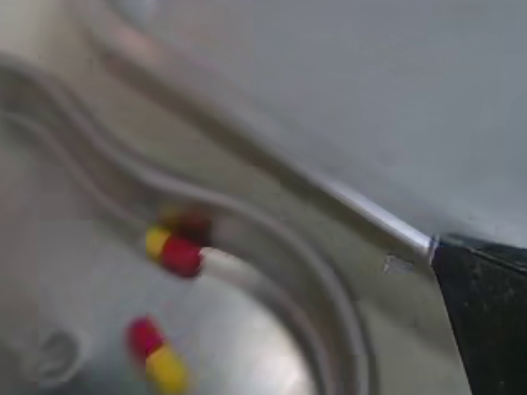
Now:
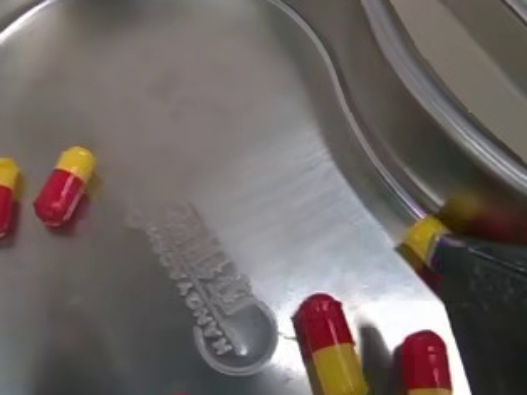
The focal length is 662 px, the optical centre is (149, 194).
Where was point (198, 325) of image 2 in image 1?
[24, 360]
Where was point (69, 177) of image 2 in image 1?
out of view
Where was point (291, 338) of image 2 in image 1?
[88, 338]
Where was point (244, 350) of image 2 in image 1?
[60, 364]
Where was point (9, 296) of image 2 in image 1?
out of view
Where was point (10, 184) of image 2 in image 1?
out of view
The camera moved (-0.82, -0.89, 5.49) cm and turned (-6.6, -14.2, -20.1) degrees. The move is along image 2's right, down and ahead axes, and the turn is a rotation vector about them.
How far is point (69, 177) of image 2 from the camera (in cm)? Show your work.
Same point in image 1: out of view, so can't triangulate
Depth ≈ 13.7 cm
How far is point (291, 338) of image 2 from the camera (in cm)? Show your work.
Same point in image 1: (88, 338)
Lens distortion: small
Without the rotation = (88, 338) rotated by (6.6, 14.2, 20.1) degrees = (217, 260)
Disparity in y = 260 - 338 = -78 px
Pixels from centre = 260 - 194 = 66 px
Depth = (focal length * move down - pixels from centre * move ahead) / disparity = (662 * (-0.89) - 66 * 5.49) / (-78) = (-589.18 - 362.34) / (-78) = -951.52 / (-78) = 12.2 cm
